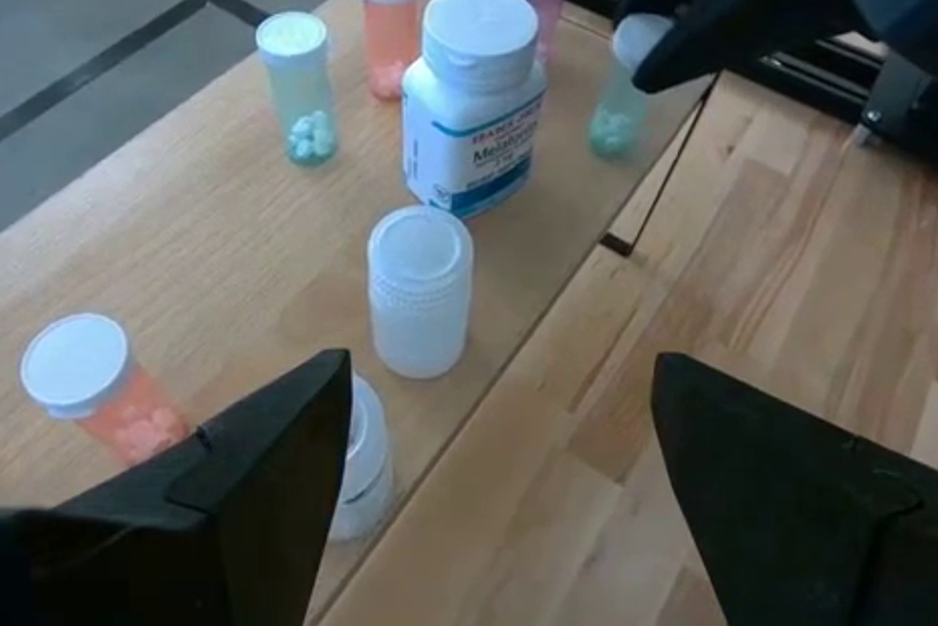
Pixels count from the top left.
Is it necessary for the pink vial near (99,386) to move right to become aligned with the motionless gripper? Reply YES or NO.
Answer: YES
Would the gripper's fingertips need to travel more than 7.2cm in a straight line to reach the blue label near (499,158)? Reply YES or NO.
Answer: YES
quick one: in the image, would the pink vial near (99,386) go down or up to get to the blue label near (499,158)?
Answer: up
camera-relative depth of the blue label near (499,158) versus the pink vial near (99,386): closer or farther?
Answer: farther
